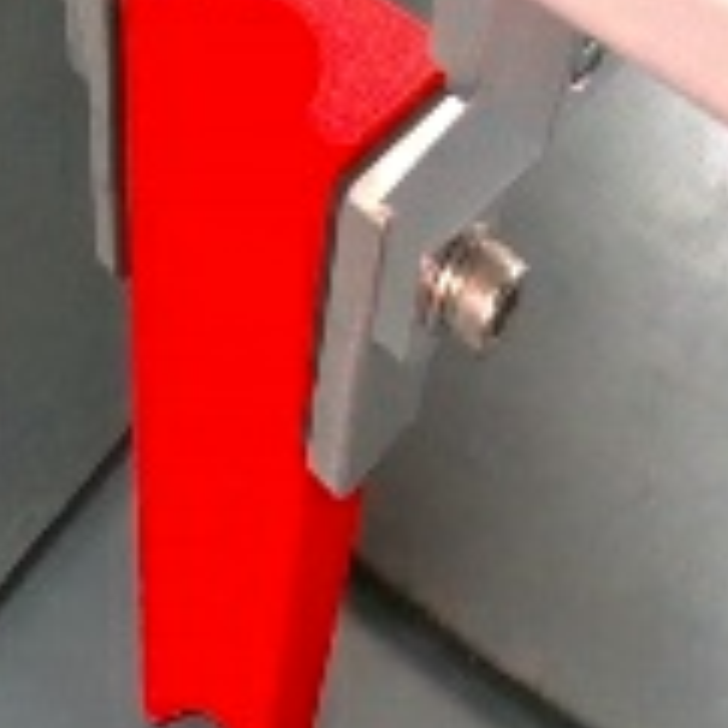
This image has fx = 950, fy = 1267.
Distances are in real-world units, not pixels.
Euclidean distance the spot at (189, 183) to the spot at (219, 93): 0.014 m.
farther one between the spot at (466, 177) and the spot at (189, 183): The spot at (189, 183).
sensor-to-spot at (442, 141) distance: 0.117 m.
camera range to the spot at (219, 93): 0.136 m.
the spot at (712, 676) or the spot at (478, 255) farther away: The spot at (712, 676).
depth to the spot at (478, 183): 0.120 m.
